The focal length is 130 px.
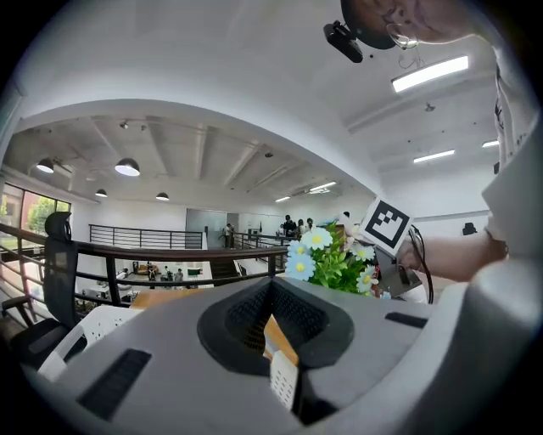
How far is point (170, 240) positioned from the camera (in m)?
5.18

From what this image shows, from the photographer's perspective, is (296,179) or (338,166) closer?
(338,166)

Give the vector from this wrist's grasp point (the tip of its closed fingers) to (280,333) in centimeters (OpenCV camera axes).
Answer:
(3.5, 40.3, 28.5)

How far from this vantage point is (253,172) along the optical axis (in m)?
5.15

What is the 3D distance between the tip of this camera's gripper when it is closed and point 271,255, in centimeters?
106.6

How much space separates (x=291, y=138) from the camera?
4.357ft

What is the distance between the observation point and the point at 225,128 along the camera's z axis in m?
1.11

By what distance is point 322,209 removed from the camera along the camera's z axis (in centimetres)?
580.0

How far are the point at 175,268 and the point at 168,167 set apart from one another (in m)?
4.82

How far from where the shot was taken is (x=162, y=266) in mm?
5056

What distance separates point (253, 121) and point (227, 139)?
113.62 inches

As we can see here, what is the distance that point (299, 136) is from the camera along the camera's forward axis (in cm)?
142.7

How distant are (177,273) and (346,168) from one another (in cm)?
780.3

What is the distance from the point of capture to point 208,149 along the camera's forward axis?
3.74m

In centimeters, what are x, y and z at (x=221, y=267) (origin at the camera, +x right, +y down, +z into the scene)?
(-182.6, 196.6, 459.4)

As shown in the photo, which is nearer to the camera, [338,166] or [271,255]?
[271,255]

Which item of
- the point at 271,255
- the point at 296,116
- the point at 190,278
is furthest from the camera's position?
the point at 190,278

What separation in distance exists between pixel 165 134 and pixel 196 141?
95.8cm

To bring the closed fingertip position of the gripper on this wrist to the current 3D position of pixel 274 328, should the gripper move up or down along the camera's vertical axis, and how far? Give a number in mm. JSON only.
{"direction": "down", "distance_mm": 405}

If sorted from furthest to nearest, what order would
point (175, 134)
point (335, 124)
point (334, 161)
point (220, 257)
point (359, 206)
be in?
point (359, 206) → point (175, 134) → point (335, 124) → point (334, 161) → point (220, 257)

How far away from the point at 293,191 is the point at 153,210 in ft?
22.87

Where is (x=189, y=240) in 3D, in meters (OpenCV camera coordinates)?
(-3.911, 1.211, 5.667)

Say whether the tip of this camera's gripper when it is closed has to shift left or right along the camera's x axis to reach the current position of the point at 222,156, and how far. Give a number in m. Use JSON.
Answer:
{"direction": "left", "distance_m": 1.668}

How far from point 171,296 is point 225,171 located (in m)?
5.43

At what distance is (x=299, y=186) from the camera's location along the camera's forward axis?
6013 millimetres

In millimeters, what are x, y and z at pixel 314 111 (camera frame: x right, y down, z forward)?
(768, -1782, 1763)

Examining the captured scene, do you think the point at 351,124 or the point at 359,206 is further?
the point at 359,206
